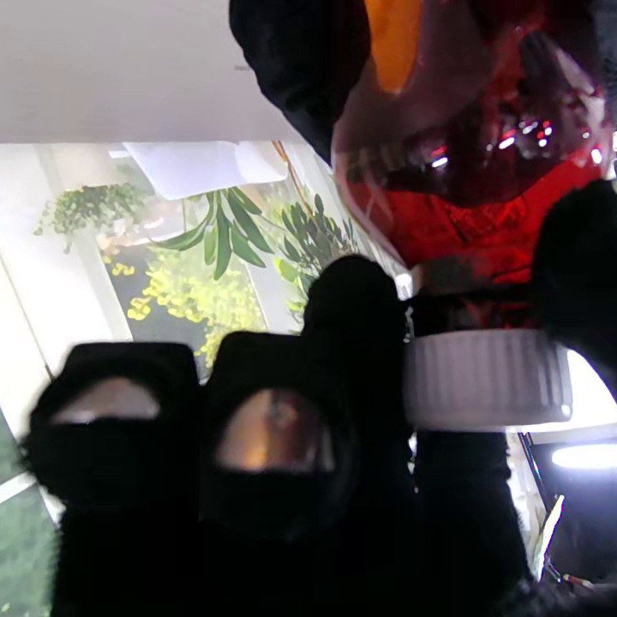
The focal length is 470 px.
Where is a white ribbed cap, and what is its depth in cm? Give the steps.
Position in the image: (486, 375)
Edges: (404, 383), (569, 377)
Apparent size = √((569 - 404)² + (383 - 377)²) = 165 px
Real size ≈ 2.7 cm
Depth = focal length · real size / apparent size = 470 · 2.7 / 165 = 7.7 cm
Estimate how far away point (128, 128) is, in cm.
49.8
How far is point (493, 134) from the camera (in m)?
0.081
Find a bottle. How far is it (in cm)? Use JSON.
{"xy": [474, 134], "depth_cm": 8.2}
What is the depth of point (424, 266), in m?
0.090
